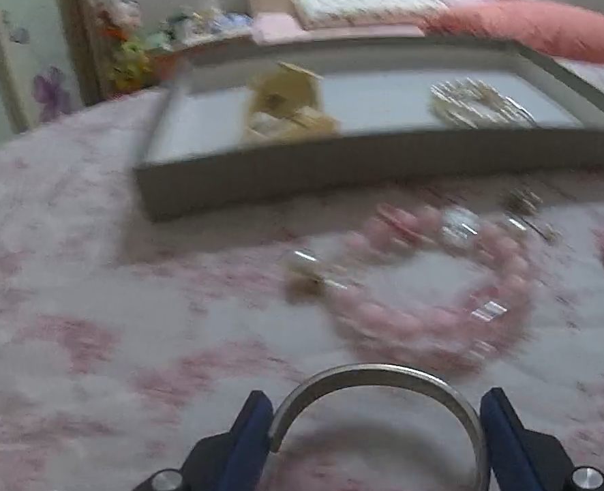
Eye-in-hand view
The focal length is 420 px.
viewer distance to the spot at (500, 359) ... 133 mm
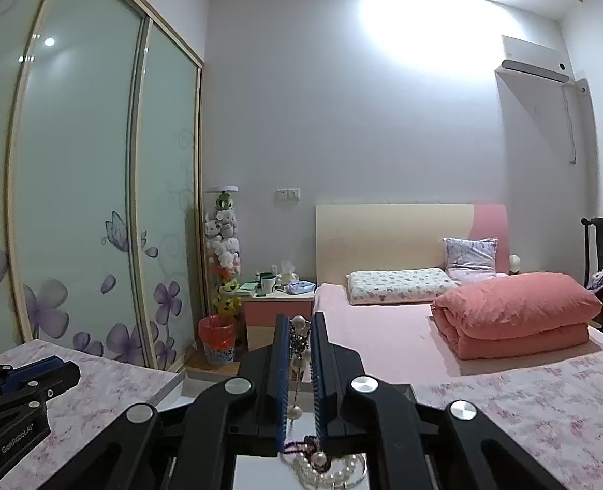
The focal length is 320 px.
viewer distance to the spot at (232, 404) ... 72 mm
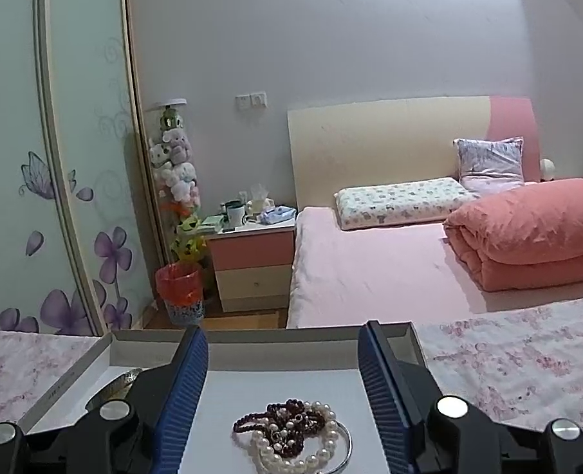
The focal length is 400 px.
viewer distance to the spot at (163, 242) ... 2352 mm
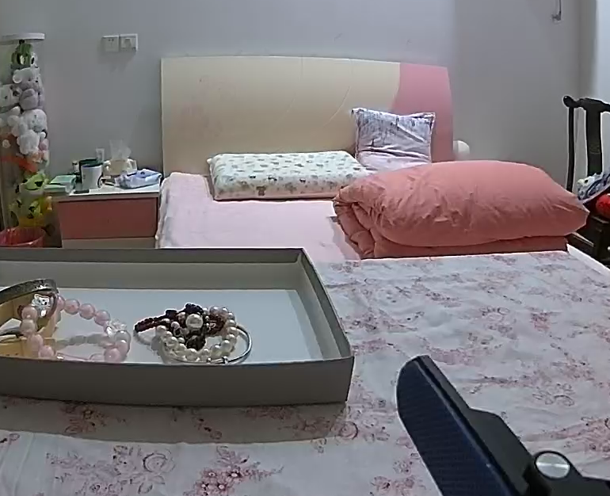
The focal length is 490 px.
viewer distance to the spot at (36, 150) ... 1905 mm
